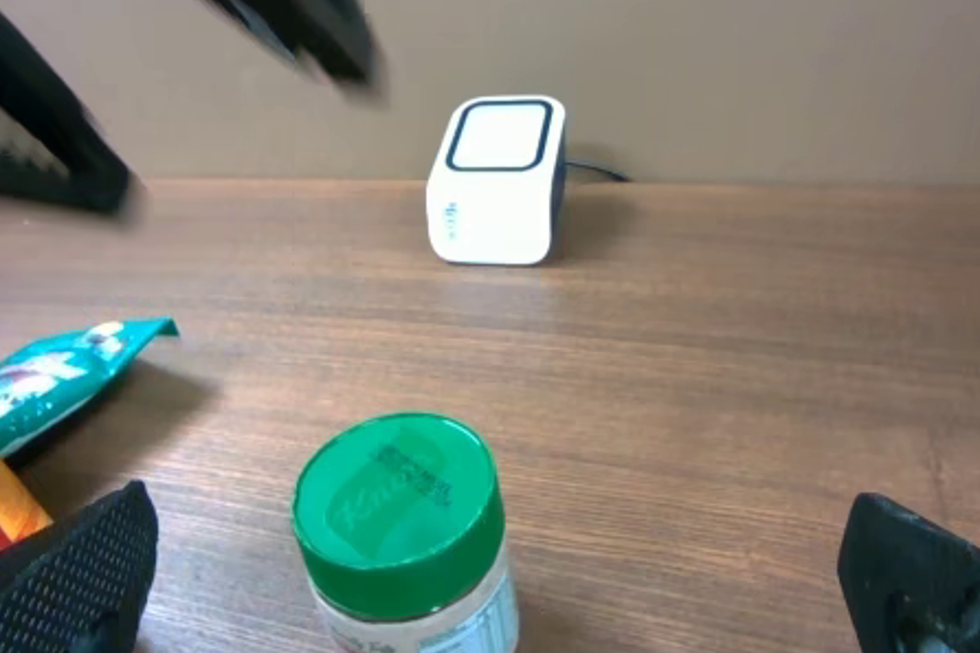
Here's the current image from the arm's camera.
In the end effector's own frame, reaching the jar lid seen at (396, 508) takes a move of 3 cm left, 9 cm down and 9 cm forward.
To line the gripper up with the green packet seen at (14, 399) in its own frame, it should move 25 cm left and 14 cm down.
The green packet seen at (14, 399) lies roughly 36 cm from the fingertips.
